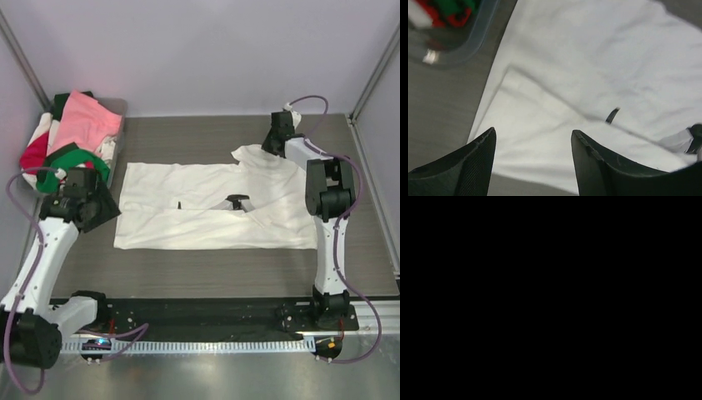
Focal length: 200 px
**Question:** Tell me how far the end effector's fingertips are from the tray @ (473, 42). (in cm) Just the number.
**Answer:** 10.5

